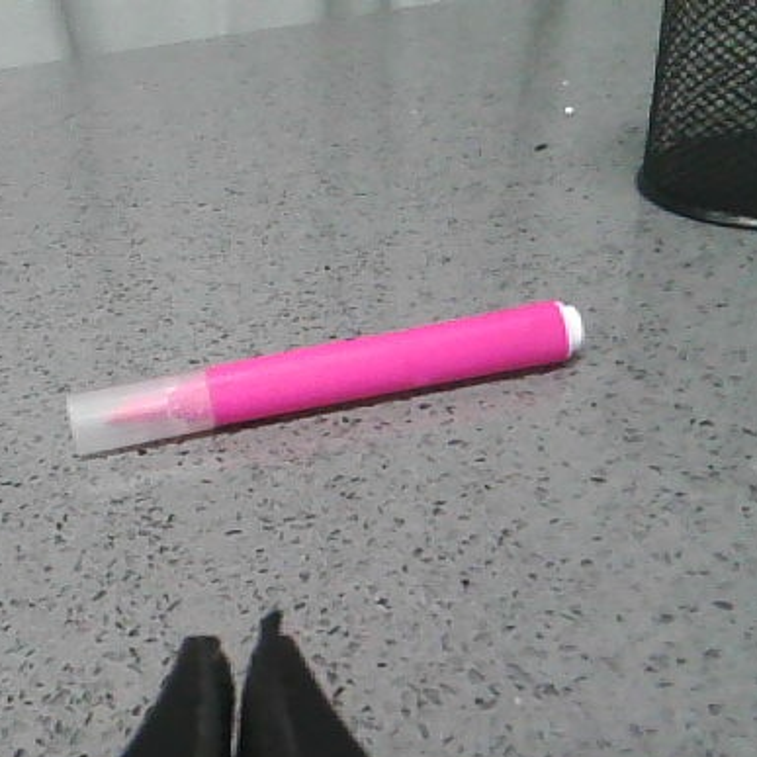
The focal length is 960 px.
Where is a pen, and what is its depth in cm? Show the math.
Position in the image: (327, 374)
Edge pixels: (69, 427), (583, 327)
Apparent span = sqrt((583 - 69)^2 + (427 - 327)^2) = 524 px
Real span: about 13.0 cm
Distance from the camera = focal length * real span / apparent span = 960 * 13.0 / 524 = 23.8 cm
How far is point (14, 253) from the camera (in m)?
0.348
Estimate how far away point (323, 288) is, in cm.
29.6
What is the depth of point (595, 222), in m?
0.310
